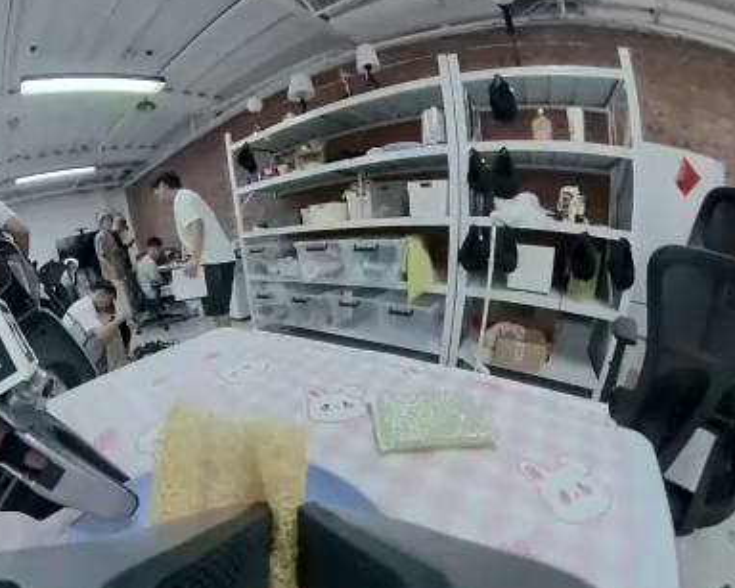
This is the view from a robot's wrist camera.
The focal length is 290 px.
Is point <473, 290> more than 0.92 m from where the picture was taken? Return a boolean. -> True
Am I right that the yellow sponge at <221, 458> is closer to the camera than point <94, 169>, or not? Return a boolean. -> True
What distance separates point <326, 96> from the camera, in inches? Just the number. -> 98.5
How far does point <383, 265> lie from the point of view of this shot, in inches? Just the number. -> 78.5
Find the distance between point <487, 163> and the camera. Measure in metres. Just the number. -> 1.613
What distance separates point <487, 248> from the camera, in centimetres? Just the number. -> 169.6
